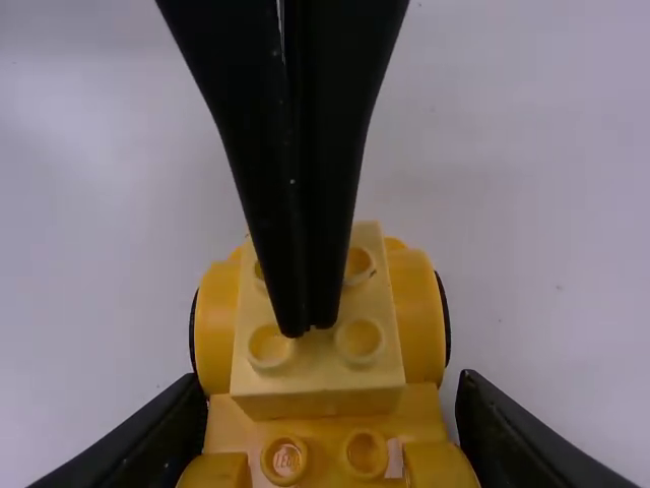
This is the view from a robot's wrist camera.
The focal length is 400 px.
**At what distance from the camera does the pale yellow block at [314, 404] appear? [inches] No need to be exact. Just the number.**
3

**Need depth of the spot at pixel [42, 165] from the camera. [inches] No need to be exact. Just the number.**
7

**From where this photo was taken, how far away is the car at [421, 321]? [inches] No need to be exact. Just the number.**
3

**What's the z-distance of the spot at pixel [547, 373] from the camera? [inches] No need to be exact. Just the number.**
4

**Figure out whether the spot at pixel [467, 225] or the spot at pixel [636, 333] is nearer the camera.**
spot at pixel [636, 333]

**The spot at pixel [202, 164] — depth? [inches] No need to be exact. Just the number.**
6

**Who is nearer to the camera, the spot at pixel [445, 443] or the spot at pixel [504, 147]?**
spot at pixel [445, 443]

